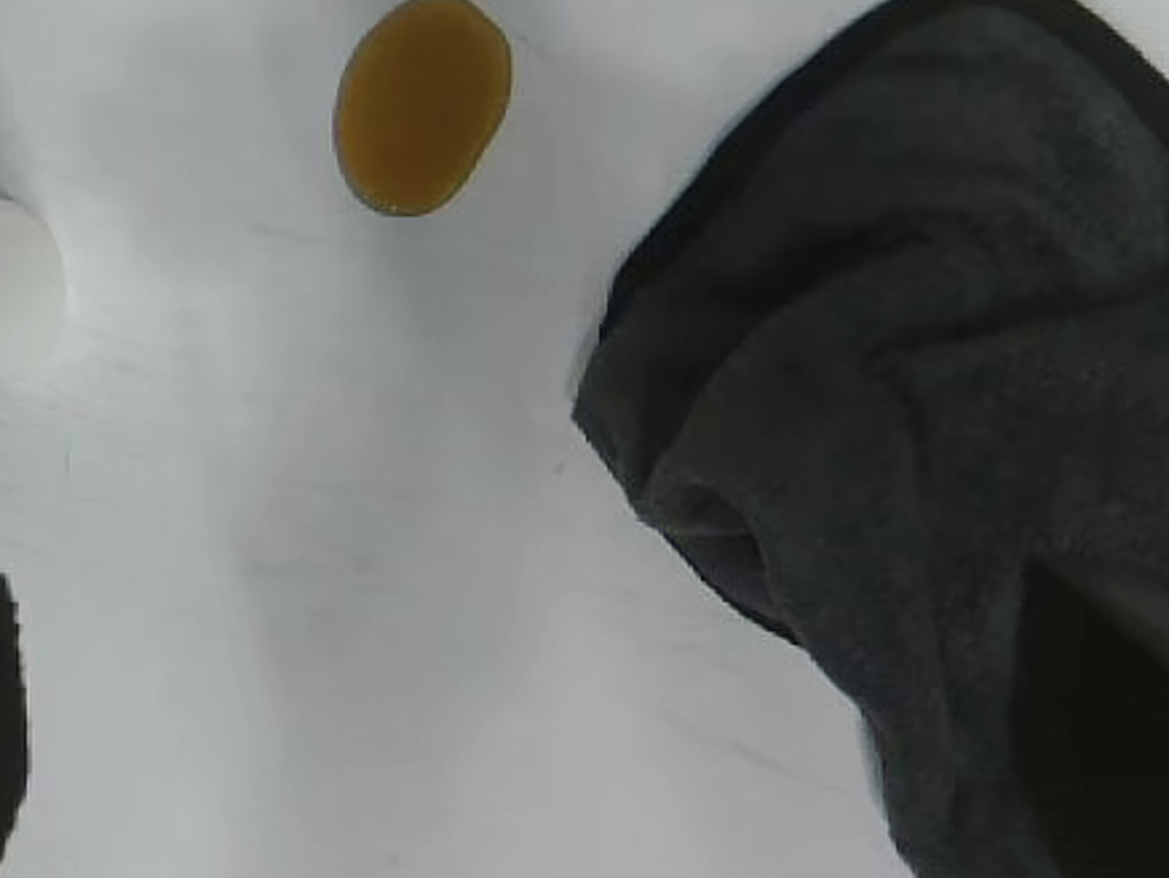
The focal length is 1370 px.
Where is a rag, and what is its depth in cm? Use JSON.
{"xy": [993, 376], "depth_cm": 26.6}
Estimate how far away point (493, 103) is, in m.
0.318
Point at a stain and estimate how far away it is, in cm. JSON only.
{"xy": [423, 103], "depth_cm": 32.4}
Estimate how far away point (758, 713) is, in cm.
29.7
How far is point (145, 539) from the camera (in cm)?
35.8
